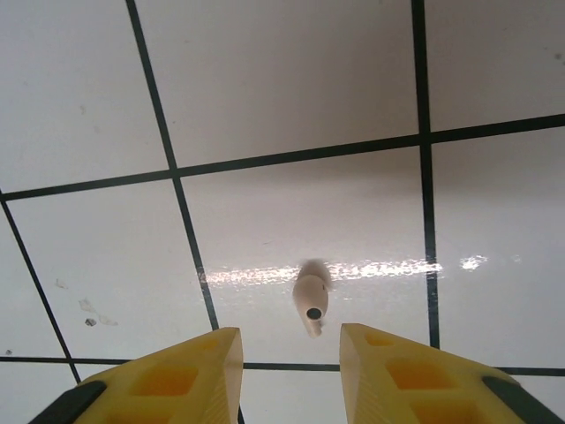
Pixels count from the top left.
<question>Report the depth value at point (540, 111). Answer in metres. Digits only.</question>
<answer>0.112</answer>
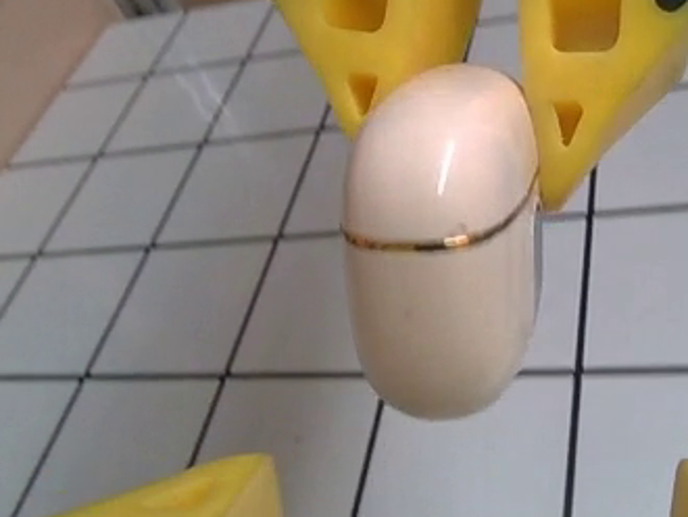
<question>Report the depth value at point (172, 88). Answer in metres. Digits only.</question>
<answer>0.713</answer>
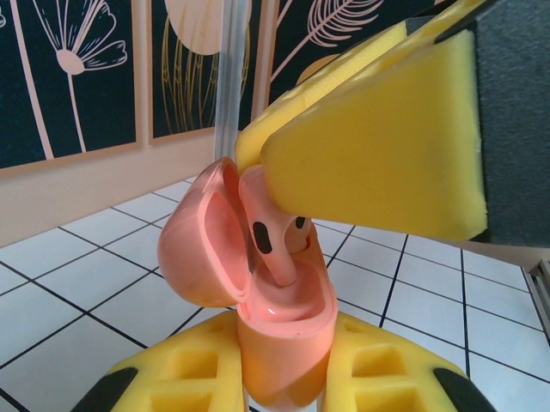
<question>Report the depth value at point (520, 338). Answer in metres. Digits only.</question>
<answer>0.435</answer>
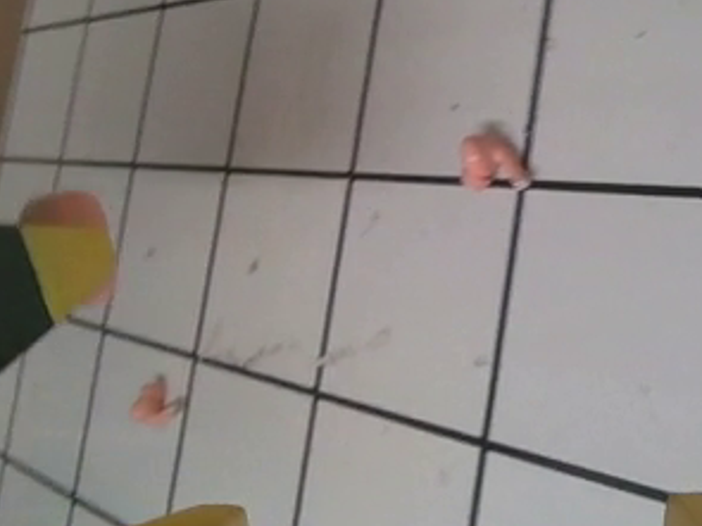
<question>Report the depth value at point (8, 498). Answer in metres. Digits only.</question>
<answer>0.645</answer>
